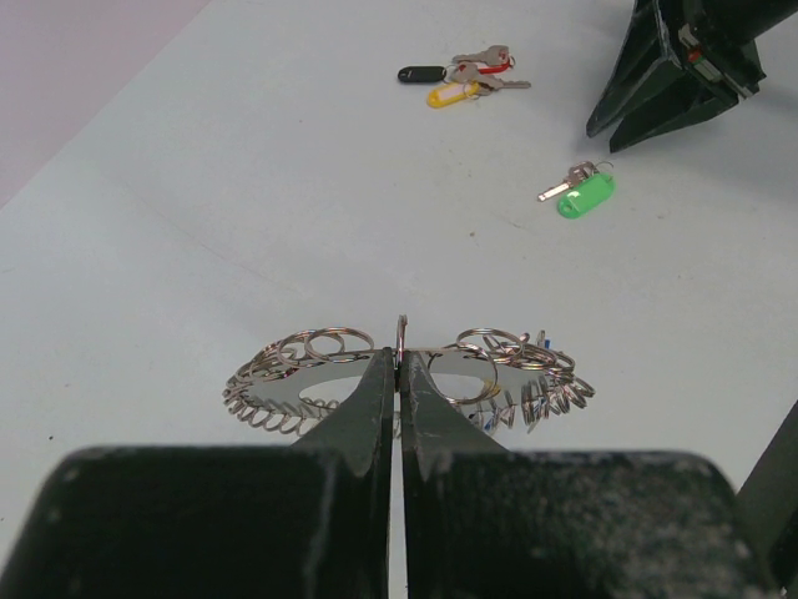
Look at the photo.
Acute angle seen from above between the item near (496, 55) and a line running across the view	10°
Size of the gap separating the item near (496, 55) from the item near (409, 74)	12mm
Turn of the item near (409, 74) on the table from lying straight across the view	11°
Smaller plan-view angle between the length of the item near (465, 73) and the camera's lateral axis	31°
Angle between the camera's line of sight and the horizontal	65°
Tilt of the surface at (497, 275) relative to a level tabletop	0°
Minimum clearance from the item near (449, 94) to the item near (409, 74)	8mm
